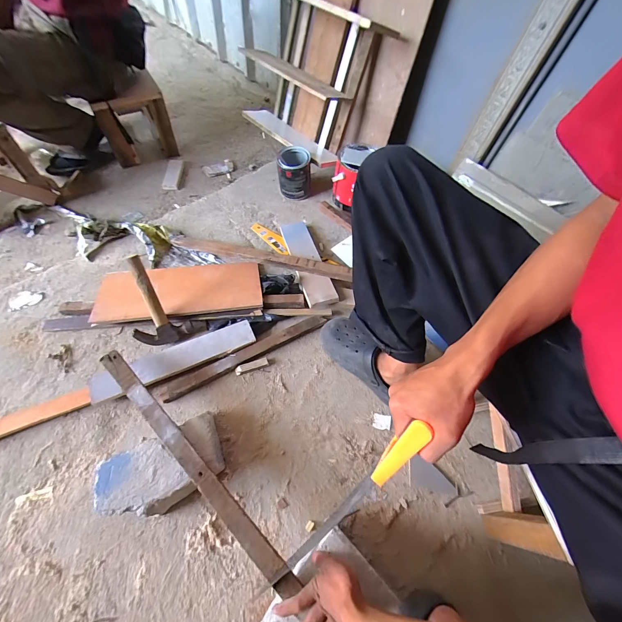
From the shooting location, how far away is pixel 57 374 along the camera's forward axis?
68.0 cm

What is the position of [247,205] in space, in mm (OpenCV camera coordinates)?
(-212, -351, 989)

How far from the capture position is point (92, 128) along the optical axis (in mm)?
1014

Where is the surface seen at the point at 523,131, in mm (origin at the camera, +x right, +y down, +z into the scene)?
(554, -469, 776)

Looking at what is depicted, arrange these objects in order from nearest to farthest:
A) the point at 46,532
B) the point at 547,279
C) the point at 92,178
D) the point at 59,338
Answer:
the point at 547,279 < the point at 46,532 < the point at 59,338 < the point at 92,178

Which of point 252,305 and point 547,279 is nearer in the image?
point 547,279

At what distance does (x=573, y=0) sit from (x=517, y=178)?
0.343 m

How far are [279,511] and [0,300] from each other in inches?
33.83

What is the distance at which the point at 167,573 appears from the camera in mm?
528

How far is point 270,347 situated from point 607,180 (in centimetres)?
62.1

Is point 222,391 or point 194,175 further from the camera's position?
point 194,175

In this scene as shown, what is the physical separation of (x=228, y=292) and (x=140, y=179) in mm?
639

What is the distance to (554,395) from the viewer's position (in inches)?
13.99

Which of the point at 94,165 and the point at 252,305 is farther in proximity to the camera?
the point at 94,165

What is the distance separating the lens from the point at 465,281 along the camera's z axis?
40.9 centimetres

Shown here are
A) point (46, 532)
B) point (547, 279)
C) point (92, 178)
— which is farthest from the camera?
point (92, 178)

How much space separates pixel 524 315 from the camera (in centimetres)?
32.1

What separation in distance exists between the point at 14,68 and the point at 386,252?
100.6 cm

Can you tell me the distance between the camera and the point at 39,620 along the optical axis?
488mm

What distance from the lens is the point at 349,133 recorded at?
1.042 m

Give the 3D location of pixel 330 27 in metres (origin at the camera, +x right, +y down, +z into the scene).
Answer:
(0.060, -0.859, 0.894)

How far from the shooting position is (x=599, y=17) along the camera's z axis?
1.997 ft

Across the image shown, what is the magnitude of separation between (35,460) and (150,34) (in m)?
1.844
